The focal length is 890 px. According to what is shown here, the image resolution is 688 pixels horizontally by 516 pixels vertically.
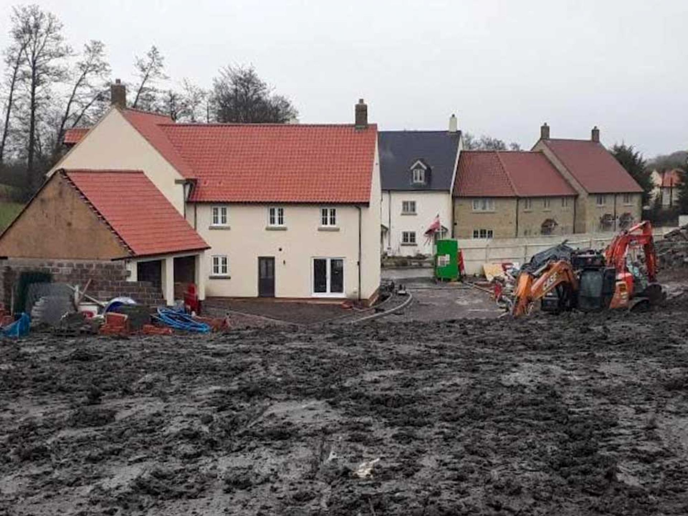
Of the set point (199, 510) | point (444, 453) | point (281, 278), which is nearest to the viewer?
point (199, 510)

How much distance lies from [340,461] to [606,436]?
3.13 m

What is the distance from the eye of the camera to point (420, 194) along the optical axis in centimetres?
5781

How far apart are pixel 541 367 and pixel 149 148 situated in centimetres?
2344

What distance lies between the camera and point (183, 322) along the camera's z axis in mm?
22500

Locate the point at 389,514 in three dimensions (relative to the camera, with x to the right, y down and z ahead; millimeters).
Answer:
(384, 2159, 7477)

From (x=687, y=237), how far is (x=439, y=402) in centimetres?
3675

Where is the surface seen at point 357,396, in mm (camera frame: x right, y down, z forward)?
(190, 1909, 12219)

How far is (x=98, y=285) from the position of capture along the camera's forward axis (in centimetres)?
2464

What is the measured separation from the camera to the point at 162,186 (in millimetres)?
35156

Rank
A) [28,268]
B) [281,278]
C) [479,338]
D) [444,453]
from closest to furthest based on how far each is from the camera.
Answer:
[444,453], [479,338], [28,268], [281,278]

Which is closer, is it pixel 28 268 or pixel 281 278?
pixel 28 268

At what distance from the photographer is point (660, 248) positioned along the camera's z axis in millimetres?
44031

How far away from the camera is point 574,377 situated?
13.8 metres

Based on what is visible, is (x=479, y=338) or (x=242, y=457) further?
(x=479, y=338)

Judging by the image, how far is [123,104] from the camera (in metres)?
36.6

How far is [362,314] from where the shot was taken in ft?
107

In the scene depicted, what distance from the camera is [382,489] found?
8.17 metres

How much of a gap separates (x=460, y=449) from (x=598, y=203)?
189 ft

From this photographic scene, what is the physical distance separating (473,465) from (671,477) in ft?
6.21

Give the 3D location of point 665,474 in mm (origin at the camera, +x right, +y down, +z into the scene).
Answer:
(3152, 2119, 8711)

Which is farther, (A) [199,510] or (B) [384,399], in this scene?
(B) [384,399]

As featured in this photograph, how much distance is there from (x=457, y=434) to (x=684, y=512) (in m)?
3.04
